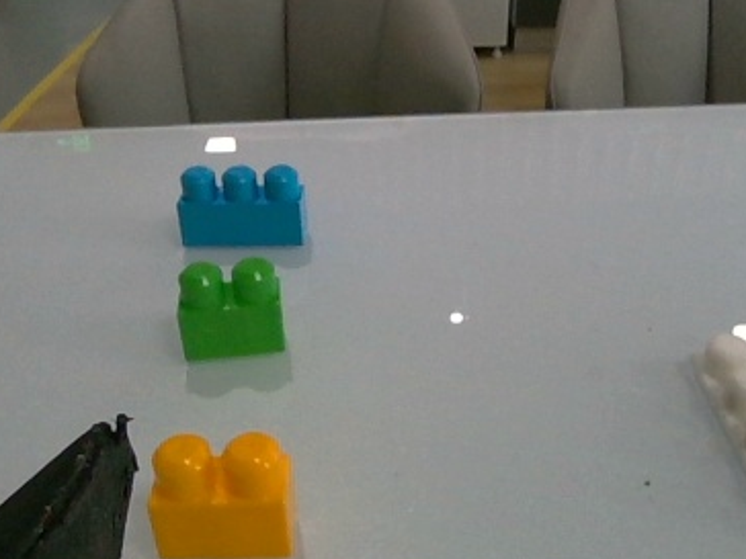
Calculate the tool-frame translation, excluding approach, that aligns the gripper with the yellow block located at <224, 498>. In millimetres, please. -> Go 72 mm left and 216 mm down.
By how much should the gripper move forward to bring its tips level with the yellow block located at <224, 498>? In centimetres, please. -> About 18.2 cm.
